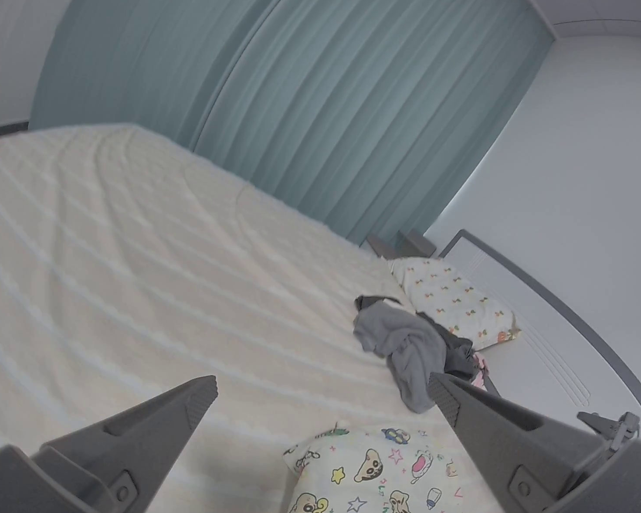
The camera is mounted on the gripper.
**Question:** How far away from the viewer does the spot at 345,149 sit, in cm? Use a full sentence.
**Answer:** The depth of the spot at 345,149 is 133.5 cm.

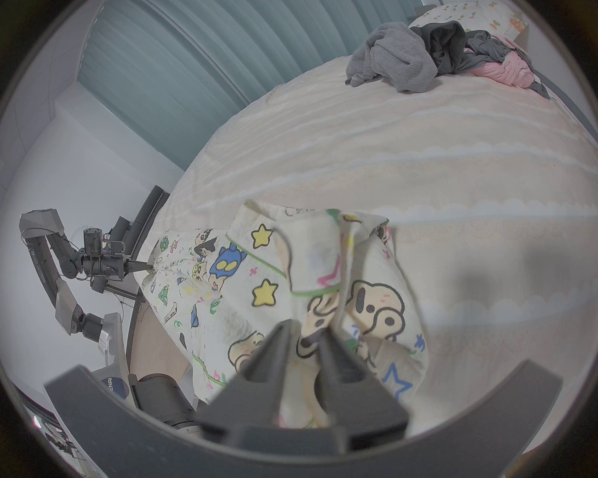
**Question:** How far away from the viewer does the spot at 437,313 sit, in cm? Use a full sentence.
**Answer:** The depth of the spot at 437,313 is 7.6 cm.

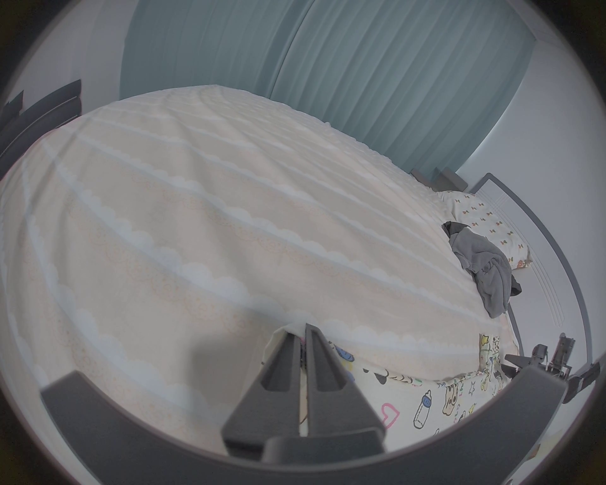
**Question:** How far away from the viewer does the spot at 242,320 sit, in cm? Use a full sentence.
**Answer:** The depth of the spot at 242,320 is 10.1 cm.

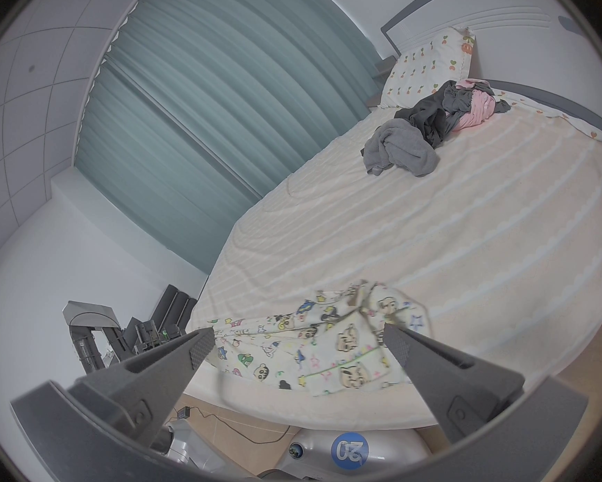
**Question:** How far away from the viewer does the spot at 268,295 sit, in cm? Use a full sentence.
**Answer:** The depth of the spot at 268,295 is 56.7 cm.

